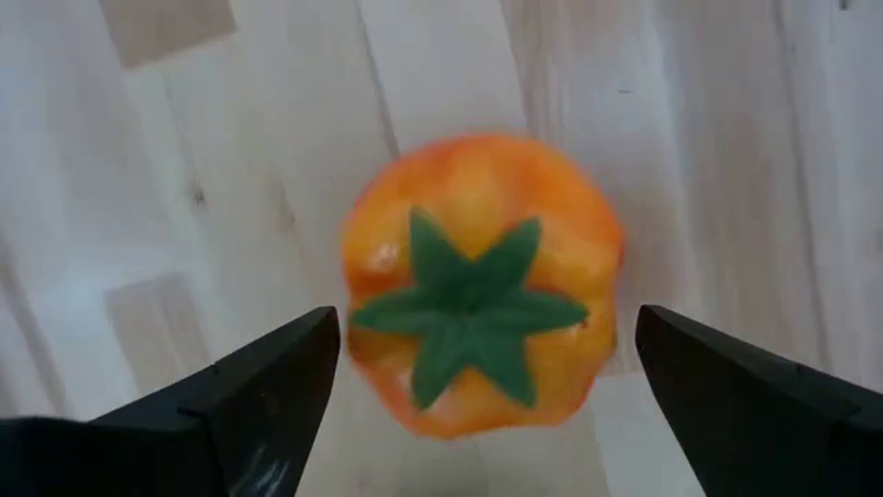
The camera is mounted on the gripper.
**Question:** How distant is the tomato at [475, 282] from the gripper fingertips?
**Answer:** 2.0 cm.

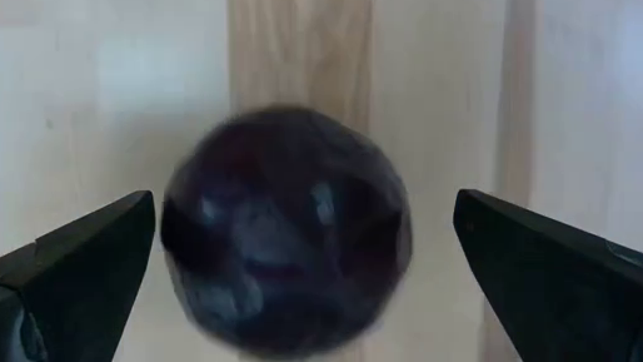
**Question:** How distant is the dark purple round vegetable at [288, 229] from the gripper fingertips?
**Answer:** 2.5 cm.

